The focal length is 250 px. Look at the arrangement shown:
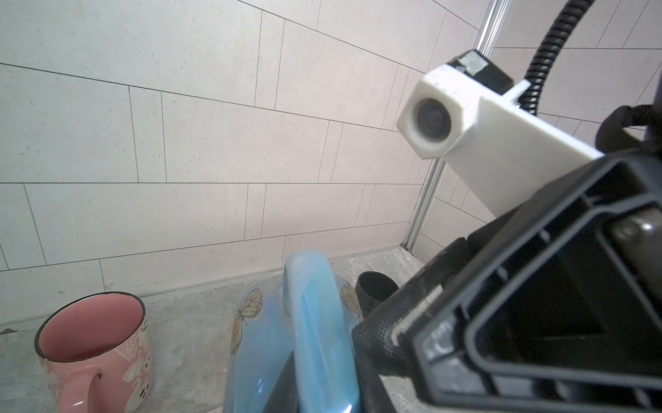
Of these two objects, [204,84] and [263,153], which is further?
[263,153]

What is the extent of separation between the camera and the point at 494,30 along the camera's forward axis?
25.97 inches

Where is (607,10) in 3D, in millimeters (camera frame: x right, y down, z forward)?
(538, -356, 522)

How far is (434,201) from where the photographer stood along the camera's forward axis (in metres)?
0.811

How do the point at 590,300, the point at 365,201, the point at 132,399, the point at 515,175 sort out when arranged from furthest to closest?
the point at 365,201 → the point at 132,399 → the point at 515,175 → the point at 590,300

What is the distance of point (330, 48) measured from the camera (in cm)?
47.9

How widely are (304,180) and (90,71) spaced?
364mm

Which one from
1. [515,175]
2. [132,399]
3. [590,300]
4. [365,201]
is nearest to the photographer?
[590,300]

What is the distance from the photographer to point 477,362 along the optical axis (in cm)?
6.0

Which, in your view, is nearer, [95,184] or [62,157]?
[62,157]

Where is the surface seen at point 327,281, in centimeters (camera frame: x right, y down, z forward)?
(-0.1, 2.7, 9.7)

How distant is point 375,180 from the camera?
691 millimetres

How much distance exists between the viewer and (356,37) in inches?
19.64

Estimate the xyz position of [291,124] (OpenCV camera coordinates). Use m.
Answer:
(-0.079, -0.148, 0.498)

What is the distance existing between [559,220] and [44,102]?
0.498m

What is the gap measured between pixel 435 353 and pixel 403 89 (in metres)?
0.643

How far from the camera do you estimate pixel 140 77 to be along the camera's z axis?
1.151ft

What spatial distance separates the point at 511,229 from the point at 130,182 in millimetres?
484

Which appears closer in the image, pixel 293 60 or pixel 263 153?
pixel 293 60

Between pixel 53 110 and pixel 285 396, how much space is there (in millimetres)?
452

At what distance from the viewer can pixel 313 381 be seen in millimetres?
71

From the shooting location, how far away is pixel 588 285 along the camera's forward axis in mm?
75

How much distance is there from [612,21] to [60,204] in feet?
3.284
